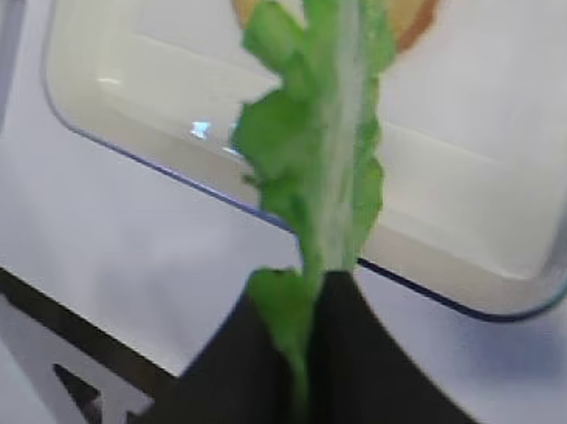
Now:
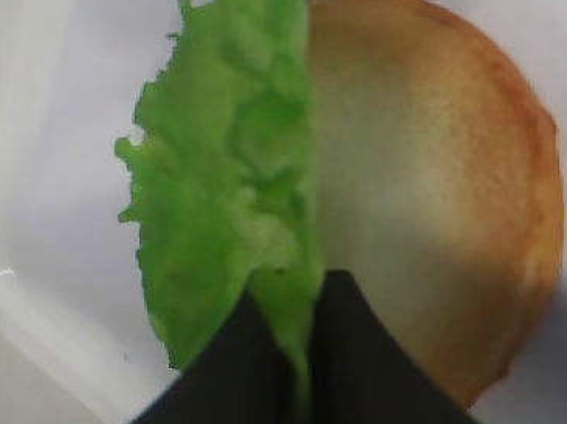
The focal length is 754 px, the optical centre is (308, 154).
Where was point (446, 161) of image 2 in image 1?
out of view
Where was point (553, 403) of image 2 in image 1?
[466, 27]
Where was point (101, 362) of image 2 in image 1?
[193, 111]
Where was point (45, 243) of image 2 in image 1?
[151, 43]
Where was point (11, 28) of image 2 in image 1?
out of view
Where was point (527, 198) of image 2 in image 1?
out of view
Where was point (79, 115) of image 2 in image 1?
out of view
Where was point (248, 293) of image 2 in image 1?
on the gripper
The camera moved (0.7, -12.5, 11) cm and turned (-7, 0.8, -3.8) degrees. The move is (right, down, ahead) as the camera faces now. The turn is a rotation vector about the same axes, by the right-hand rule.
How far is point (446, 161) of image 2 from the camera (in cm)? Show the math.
Match in image 1: out of view, so can't triangulate
Depth by eye ≈ 14.4 cm
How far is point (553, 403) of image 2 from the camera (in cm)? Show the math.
Match in image 1: (466, 27)
Lens distortion: small
Corrected for the turn = (466, 27) rotated by (7, -0.8, 3.8) degrees = (471, -59)
Disparity in y = -59 - 403 = -462 px
Pixels from centre = -59 - 154 = -213 px
Depth = (focal length × move down - pixels from centre × move ahead) / disparity = (754 × (-12.5) - (-213) × 11) / (-462) = (-9425 - (-2343)) / (-462) = -7082 / (-462) = 15.3 cm
